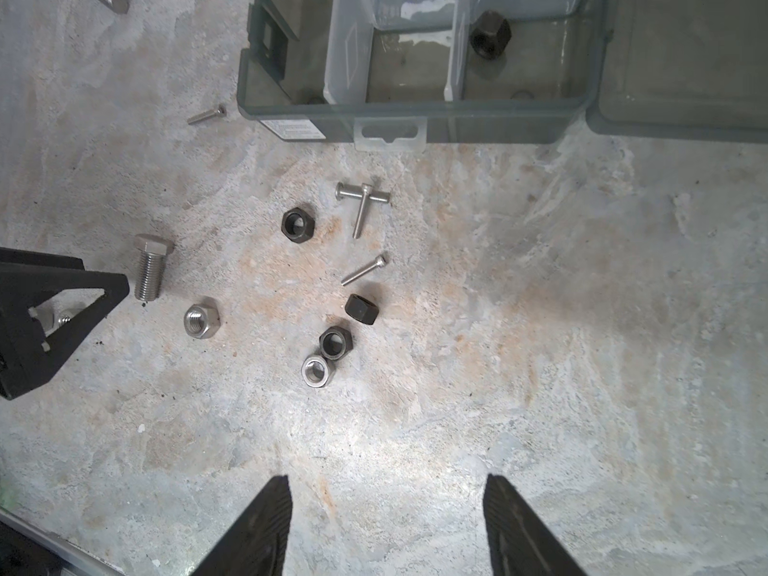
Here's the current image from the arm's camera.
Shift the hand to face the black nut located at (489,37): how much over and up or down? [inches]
2 in right, 5 in up
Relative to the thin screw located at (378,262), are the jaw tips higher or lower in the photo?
Lower
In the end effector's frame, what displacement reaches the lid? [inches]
8 in right, 5 in up, 6 in forward
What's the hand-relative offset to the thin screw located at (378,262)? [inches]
0 in left, 1 in up, 6 in forward
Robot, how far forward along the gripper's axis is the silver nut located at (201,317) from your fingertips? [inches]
Approximately 7 in
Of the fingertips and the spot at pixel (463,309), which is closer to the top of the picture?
The spot at pixel (463,309)
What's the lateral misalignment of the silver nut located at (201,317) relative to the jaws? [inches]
6 in left
